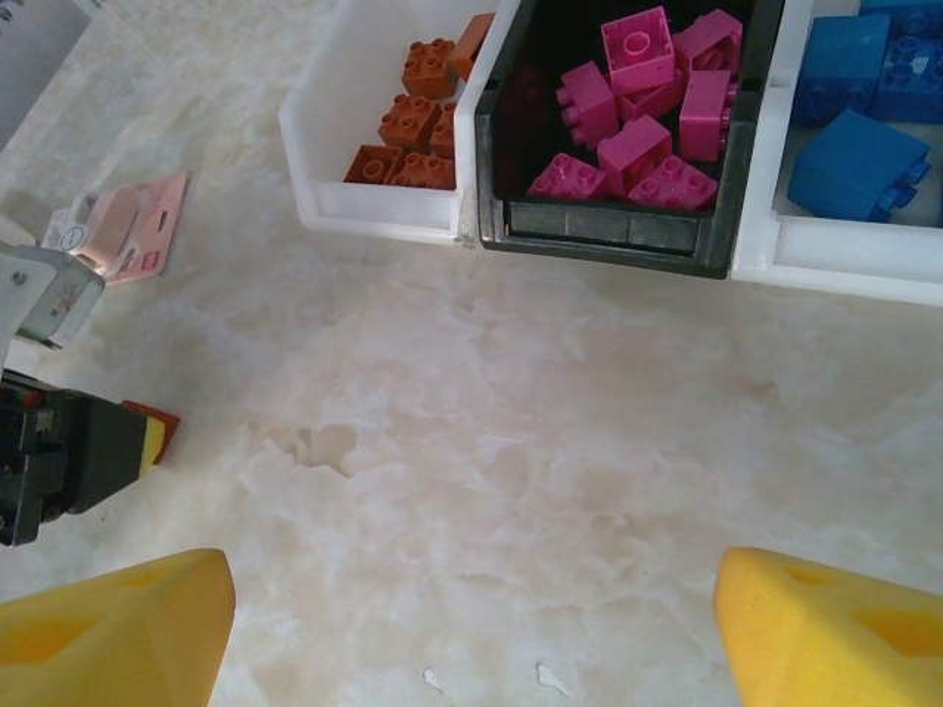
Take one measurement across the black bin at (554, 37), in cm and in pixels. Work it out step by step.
Real size ≈ 12.0 cm
Edges: (478, 104), (753, 140)
Size in pixels = sqrt((753 - 478)^2 + (140 - 104)^2) = 277 px
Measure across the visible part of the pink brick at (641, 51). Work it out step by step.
Real size ≈ 3.2 cm
Edges: (608, 60), (672, 44)
Size in pixels = sqrt((672 - 608)^2 + (60 - 44)^2) = 66 px
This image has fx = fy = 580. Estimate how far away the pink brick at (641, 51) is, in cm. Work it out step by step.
Depth = focal length * real size / size in pixels = 580 * 3.2 / 66 = 28.1 cm
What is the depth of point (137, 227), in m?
0.45
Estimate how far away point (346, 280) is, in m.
0.36
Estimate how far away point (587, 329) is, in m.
0.29
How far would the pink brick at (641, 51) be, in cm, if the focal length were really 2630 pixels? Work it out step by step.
Depth = focal length * real size / size in pixels = 2630 * 3.2 / 66 = 127.5 cm
